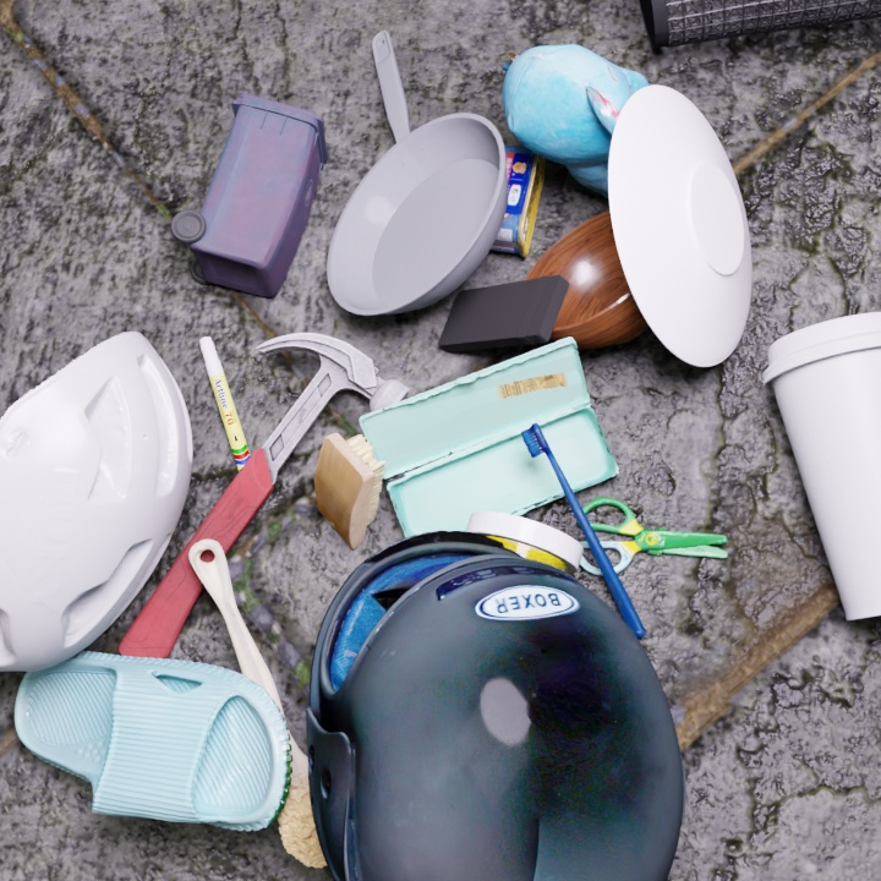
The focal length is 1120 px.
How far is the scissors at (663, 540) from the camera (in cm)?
91.8
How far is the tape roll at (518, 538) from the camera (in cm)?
88.5
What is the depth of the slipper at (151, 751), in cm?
84.0
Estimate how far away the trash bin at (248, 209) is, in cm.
101.3
